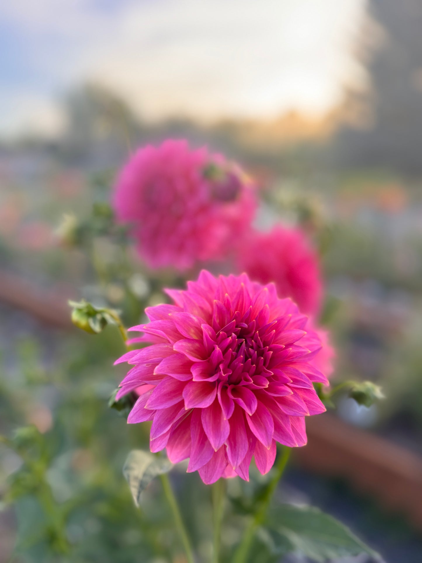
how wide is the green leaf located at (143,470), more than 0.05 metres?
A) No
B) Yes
A) No
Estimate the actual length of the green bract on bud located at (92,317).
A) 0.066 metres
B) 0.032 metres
B) 0.032 metres
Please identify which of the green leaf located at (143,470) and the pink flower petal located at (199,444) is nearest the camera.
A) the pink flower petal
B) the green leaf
A) the pink flower petal
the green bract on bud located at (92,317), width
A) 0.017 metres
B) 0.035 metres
A) 0.017 metres
